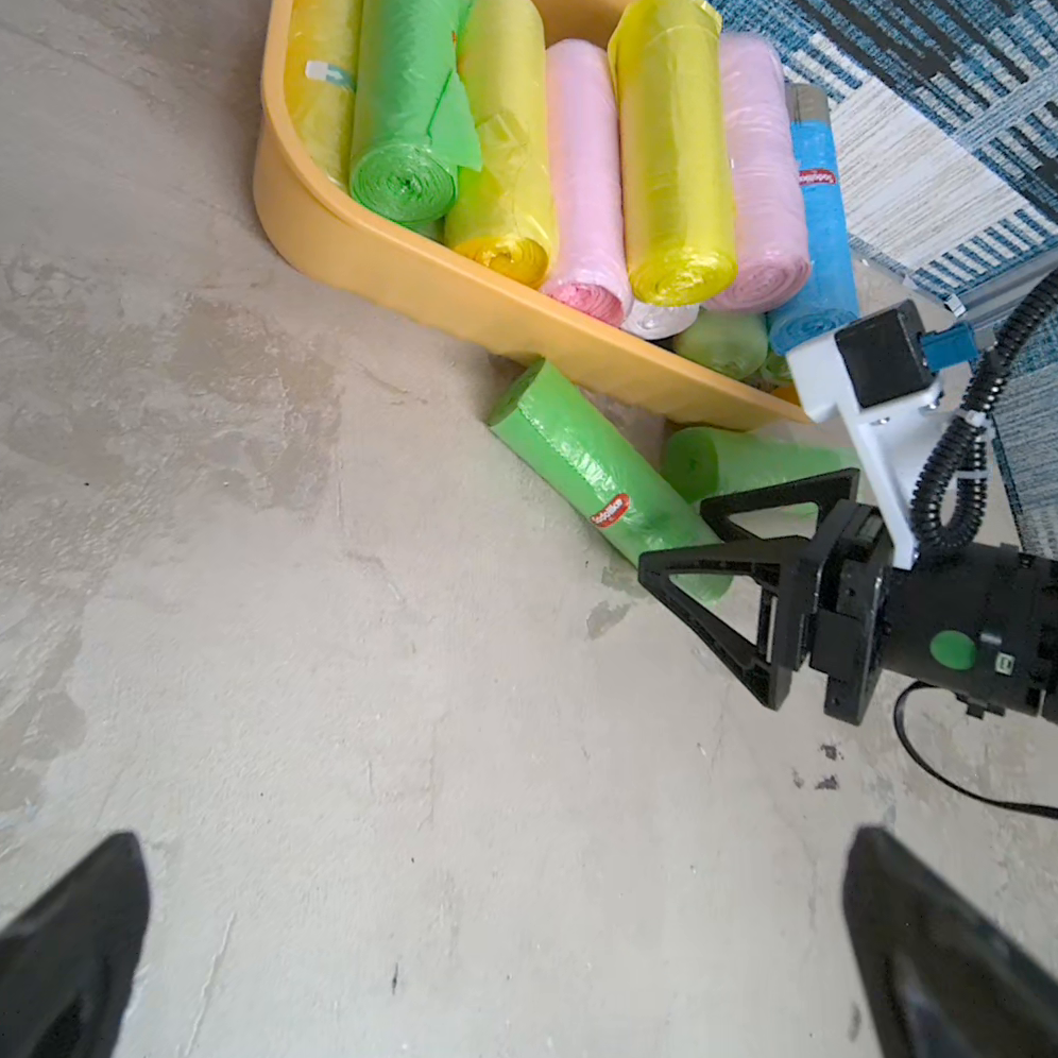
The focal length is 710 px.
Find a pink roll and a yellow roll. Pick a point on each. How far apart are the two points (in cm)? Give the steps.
Pink roll: at (771, 240), depth ≈ 32.9 cm
Yellow roll: at (665, 40), depth ≈ 32.8 cm
Offset in the image plane ≈ 9.9 cm
Depth offset = 32.9 − 32.8 = 0.1 cm
Total distance = √(offset in the image plane² + depth offset²) = √(9.9² + 0.1²) = 9.9 cm
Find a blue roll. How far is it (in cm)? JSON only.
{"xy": [821, 306], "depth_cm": 35.4}
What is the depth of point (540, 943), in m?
0.29
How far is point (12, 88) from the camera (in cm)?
27.8
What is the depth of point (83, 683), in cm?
23.1
